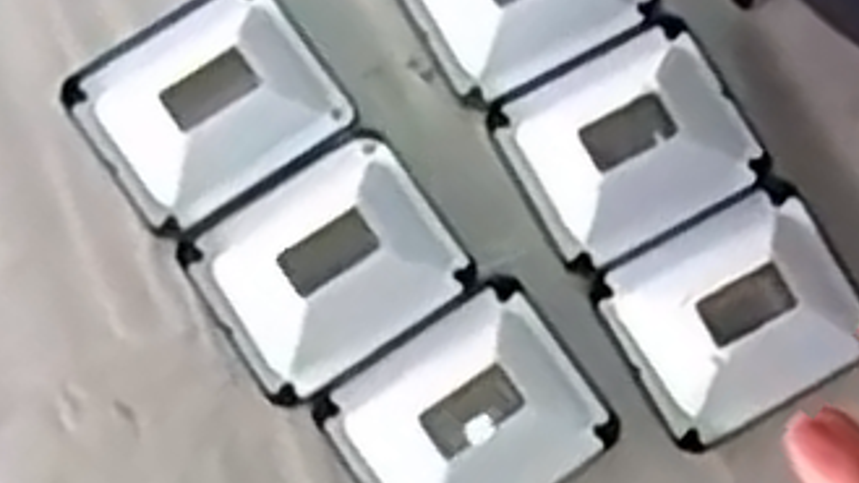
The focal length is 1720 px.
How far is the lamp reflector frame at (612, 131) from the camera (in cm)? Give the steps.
Opposite edges: (528, 201), (728, 90)
Physical size ≈ 7.7 cm
Apparent size = √((728 − 528)² + (201 − 90)²) = 229 px
Distance from the camera = focal length × physical size / apparent size = 1720 × 7.7 / 229 = 57.8 cm
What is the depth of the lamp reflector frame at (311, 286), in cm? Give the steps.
Opposite edges: (227, 335), (428, 201)
Physical size ≈ 7.8 cm
Apparent size = √((428 − 227)² + (335 − 201)²) = 242 px
Distance from the camera = focal length × physical size / apparent size = 1720 × 7.8 / 242 = 55.4 cm
